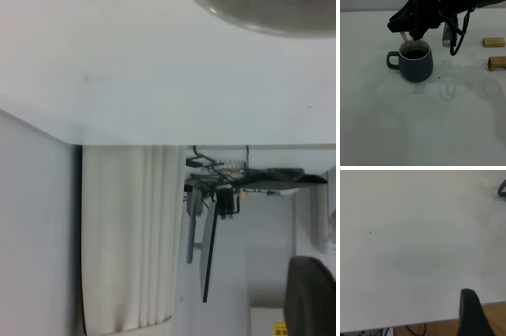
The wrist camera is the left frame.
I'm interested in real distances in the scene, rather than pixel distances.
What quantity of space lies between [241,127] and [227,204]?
5.412 ft

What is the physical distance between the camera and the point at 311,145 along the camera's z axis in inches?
44.07

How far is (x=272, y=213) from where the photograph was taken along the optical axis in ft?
9.098

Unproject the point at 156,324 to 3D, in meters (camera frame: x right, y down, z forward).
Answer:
(-0.021, 0.299, 0.819)

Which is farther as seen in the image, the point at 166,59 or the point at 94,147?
the point at 94,147

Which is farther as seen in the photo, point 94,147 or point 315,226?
point 315,226

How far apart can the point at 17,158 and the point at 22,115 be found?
2.80 inches

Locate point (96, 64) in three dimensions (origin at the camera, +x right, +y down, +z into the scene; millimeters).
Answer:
(-66, -97, 401)

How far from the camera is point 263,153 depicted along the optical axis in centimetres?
124.8

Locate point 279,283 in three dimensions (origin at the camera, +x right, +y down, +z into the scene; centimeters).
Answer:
(71.7, 74.6, 276.3)

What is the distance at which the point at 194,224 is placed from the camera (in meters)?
2.175

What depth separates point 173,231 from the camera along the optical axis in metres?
0.848

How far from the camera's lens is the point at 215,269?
278.9 cm

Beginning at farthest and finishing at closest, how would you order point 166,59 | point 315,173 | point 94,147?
1. point 315,173
2. point 94,147
3. point 166,59

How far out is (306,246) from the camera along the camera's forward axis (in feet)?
9.050

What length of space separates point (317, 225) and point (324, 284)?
8.661 ft

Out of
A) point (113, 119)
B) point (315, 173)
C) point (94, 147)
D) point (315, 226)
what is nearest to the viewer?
point (113, 119)

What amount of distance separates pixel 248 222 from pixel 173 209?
2.028 m

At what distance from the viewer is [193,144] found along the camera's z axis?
72.7cm

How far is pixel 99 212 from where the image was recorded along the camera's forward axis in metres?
0.803

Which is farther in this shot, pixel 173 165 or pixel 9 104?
pixel 173 165

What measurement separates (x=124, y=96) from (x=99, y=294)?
447 millimetres

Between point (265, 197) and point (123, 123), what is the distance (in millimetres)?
2294
